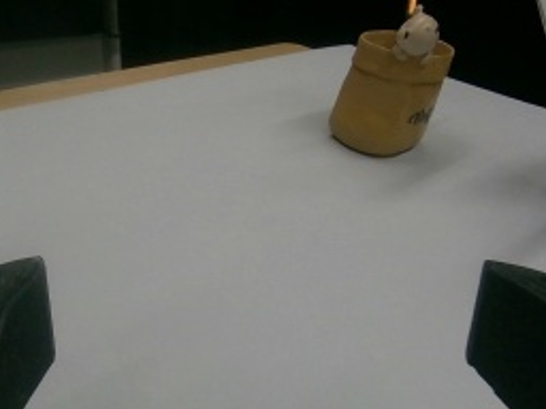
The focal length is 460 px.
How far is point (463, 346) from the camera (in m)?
0.219
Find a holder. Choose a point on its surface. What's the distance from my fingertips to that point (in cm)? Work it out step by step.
Where the fingertips would meet: at (255, 286), depth ≈ 11.4 cm
Holder: at (387, 96), depth ≈ 34.1 cm
Ahead = object depth - fingertip depth = 34.1 - 11.4 = 22.7 cm
Right of the fingertips ≈ 11.7 cm
Down from the fingertips ≈ -12.6 cm
Distance = √(ahead² + right² + down²) = √(22.7² + 11.7² + (-12.6)²) = 28.5 cm
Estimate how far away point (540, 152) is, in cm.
41.1
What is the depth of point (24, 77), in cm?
161.2
